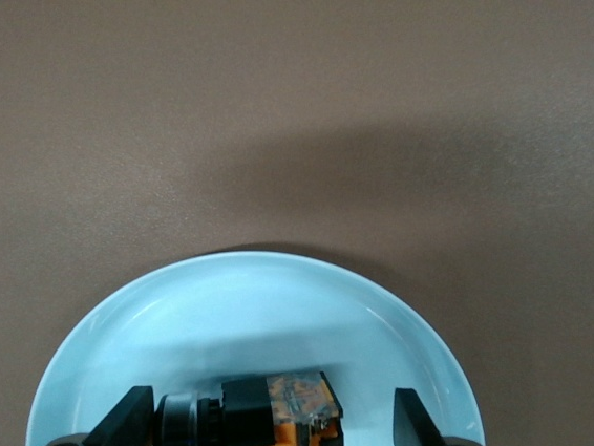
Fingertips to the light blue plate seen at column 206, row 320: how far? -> approximately 45 mm
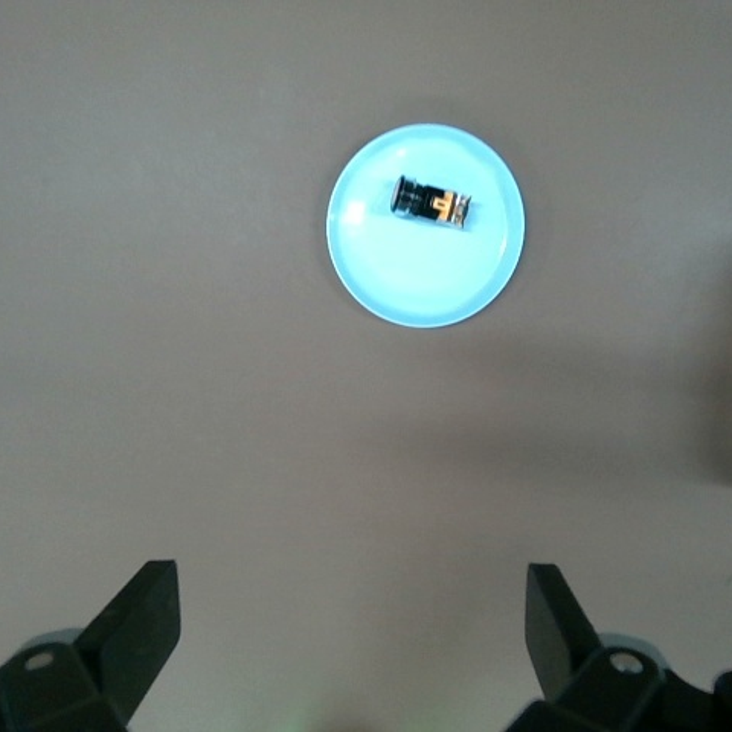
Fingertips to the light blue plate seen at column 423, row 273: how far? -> approximately 440 mm
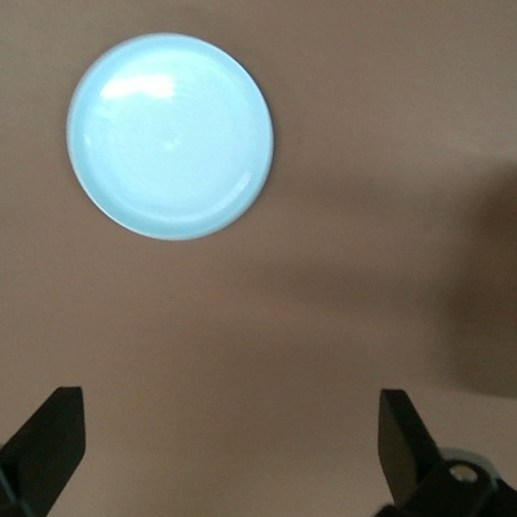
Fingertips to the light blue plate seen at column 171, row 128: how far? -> approximately 348 mm
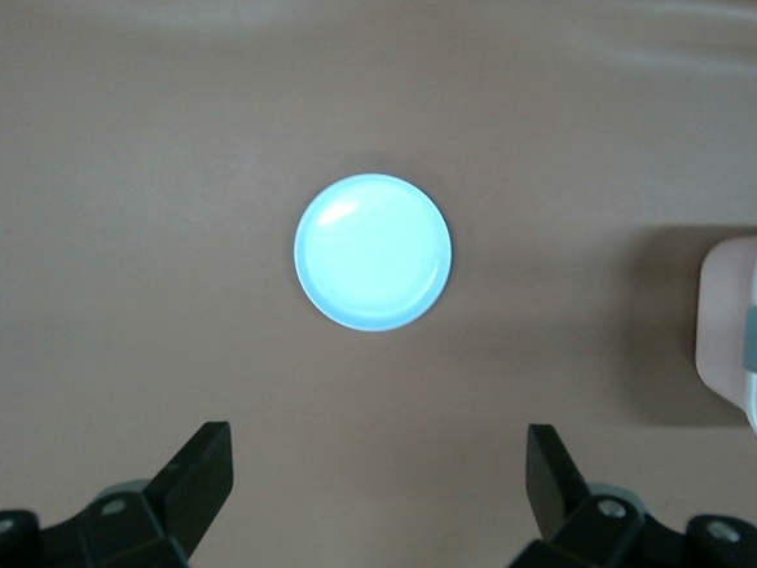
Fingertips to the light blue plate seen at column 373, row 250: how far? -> approximately 449 mm
